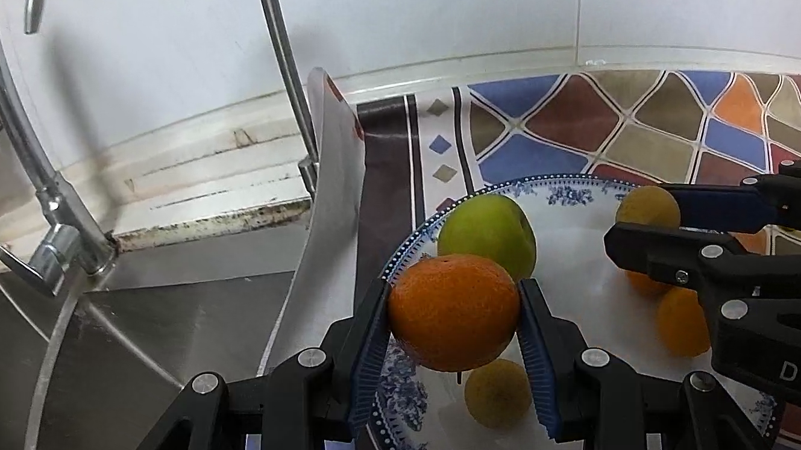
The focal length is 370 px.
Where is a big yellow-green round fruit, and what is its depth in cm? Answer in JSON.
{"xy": [488, 226], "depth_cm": 16.3}
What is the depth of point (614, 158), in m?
0.27
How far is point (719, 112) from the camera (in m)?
0.32
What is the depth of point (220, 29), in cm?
23.4
